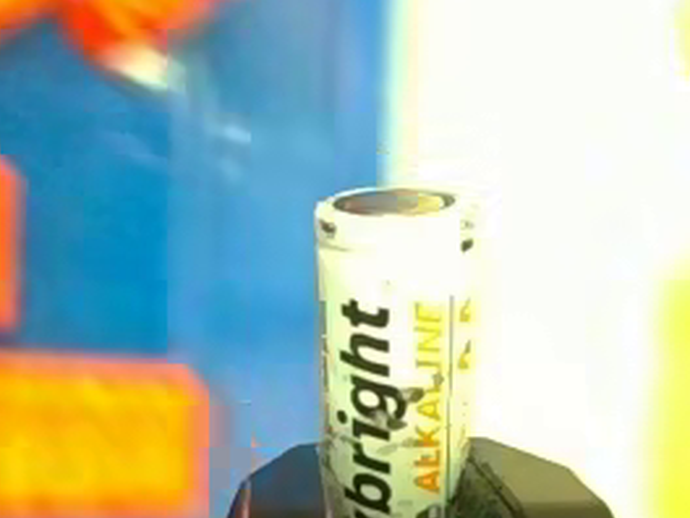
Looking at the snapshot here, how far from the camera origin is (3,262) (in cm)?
20.4

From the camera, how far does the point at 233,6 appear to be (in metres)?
0.247

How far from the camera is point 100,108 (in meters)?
0.224

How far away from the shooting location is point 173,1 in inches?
9.30

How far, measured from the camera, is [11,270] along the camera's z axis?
0.672ft

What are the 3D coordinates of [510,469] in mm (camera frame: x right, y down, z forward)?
(14, 18, 87)

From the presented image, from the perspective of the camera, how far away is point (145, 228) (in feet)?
0.746

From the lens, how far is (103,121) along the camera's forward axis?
22.4 cm

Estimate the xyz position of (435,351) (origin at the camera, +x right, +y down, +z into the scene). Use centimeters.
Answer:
(0.7, 0.8, 8.4)

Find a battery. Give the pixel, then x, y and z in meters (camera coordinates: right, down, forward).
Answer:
(395, 435), at (0.004, 0.015, 0.087)

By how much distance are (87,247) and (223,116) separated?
1.88 inches

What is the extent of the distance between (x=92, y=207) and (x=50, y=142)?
1.6cm

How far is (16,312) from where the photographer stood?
0.204m
